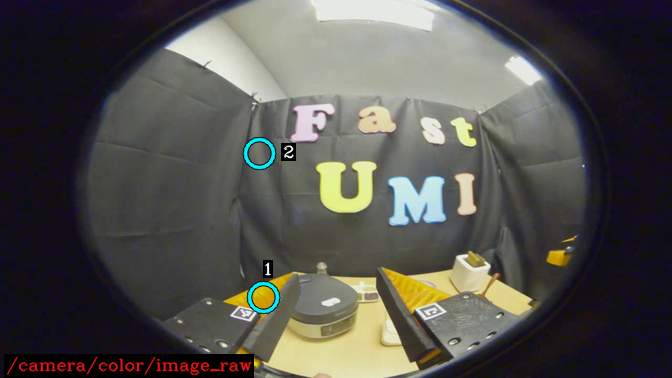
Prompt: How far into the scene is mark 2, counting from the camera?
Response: 1.045 m

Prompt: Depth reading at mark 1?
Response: 0.090 m

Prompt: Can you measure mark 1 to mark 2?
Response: 1.146 m

